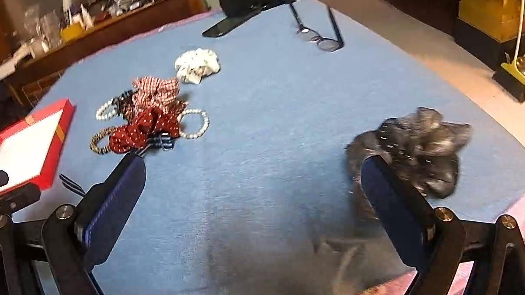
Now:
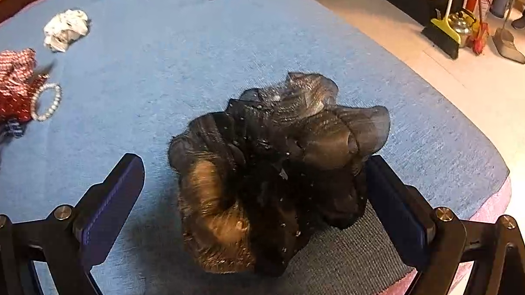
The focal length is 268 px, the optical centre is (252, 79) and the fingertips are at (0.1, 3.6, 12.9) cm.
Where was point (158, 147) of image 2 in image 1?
[316, 159]
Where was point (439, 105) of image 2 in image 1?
[502, 136]
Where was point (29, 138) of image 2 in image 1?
[180, 151]
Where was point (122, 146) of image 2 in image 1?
[282, 159]
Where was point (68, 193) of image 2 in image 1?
[238, 195]
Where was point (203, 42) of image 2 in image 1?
[335, 87]
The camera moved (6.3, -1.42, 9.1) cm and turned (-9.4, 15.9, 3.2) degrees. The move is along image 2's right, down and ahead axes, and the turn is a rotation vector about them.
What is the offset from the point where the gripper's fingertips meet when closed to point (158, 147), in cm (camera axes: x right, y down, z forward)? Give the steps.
Same point in image 1: (316, 159)
Lens distortion: too large to triangulate
Estimated depth ~ 19.2 cm
Right of the camera ~ -7.2 cm
Down from the camera ~ 5.2 cm
From the fingertips = (right, down, depth) - fingertips = (-7.2, 5.2, 19.2) - (0.1, 3.6, 12.9) = (-7.3, 1.6, 6.3) cm
Is that point where the fingertips would close? no
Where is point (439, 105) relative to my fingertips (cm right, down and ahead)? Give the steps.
Same point in image 1: (502, 136)
Lens distortion: too large to triangulate
Estimated depth ~ 17.2 cm
Right of the camera ~ 14.7 cm
Down from the camera ~ 2.0 cm
From the fingertips = (right, down, depth) - fingertips = (14.7, 2.0, 17.2) - (0.1, 3.6, 12.9) = (14.6, -1.6, 4.3) cm
Is that point where the fingertips would close? no
